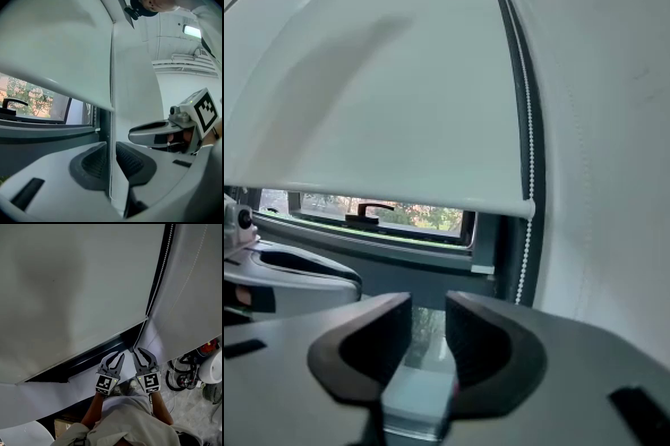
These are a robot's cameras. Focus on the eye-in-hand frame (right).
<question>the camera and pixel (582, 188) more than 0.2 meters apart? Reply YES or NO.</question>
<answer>NO</answer>
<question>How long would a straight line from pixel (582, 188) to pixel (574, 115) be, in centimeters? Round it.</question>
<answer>roughly 8 centimeters</answer>
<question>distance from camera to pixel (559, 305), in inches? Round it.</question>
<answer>roughly 6 inches</answer>
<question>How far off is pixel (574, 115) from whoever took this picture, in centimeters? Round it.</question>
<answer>roughly 14 centimeters</answer>
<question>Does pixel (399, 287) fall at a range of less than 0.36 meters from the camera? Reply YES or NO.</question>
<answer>YES</answer>
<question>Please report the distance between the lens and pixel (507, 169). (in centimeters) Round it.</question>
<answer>roughly 22 centimeters</answer>
